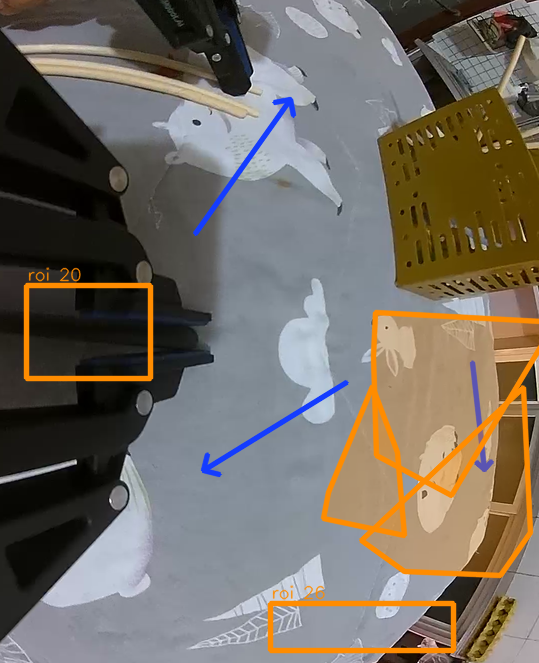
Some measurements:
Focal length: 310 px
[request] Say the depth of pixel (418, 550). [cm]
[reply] 21.7 cm
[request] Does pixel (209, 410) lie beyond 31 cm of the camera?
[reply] nope
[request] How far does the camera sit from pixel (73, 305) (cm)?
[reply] 10.3 cm
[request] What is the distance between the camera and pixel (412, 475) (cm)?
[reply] 21.2 cm
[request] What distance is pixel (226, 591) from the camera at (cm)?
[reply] 11.9 cm
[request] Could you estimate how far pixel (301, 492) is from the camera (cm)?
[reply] 15.2 cm
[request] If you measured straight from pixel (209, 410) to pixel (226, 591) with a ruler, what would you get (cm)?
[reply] 10.2 cm
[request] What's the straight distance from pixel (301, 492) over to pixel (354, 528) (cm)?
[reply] 6.3 cm
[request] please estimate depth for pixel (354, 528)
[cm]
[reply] 17.2 cm
